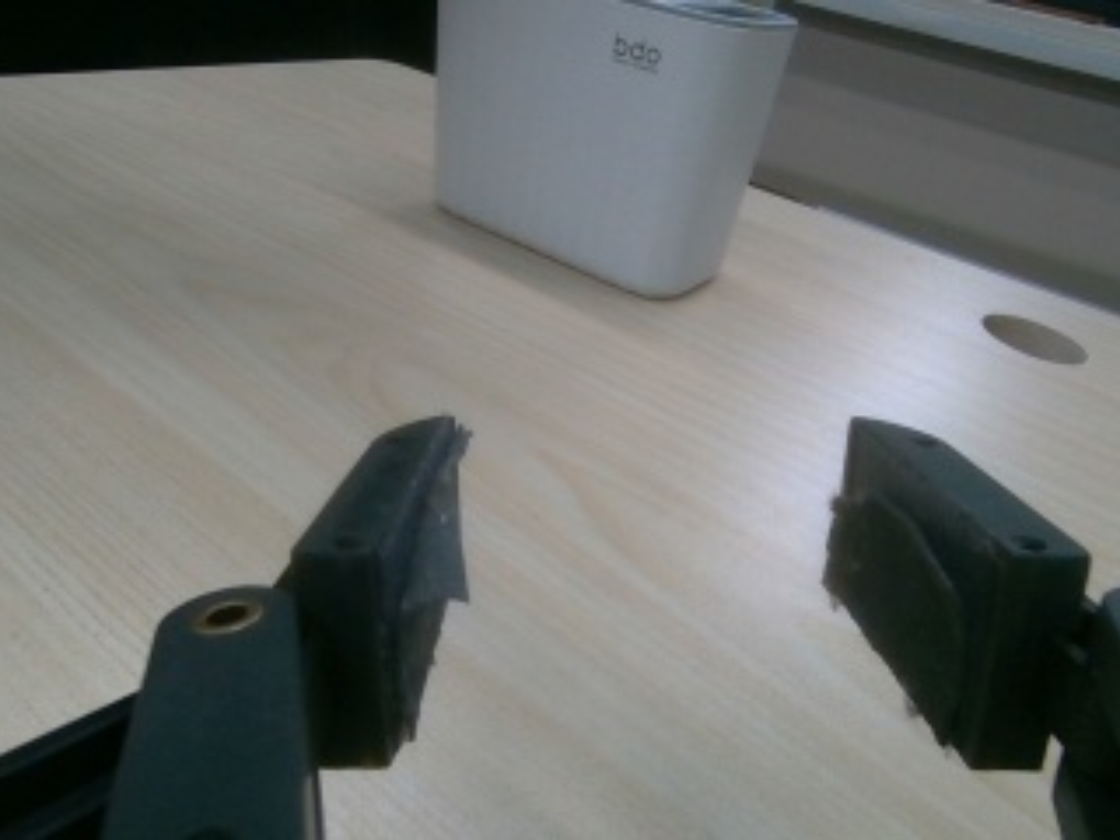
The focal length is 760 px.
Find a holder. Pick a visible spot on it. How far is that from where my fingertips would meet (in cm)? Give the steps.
Where the fingertips would meet: at (640, 463), depth ≈ 11.2 cm
Holder: at (610, 131), depth ≈ 30.0 cm
Forward = object depth - fingertip depth = 30.0 - 11.2 = 18.8 cm
Right of the fingertips ≈ 0.3 cm
Down from the fingertips ≈ -12.0 cm
Total distance = sqrt(forward^2 + right^2 + down^2) = sqrt(18.8^2 + 0.3^2 + (-12.0)^2) = 22.3 cm
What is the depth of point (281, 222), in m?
0.330
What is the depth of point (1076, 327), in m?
0.393
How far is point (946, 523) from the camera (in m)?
0.079
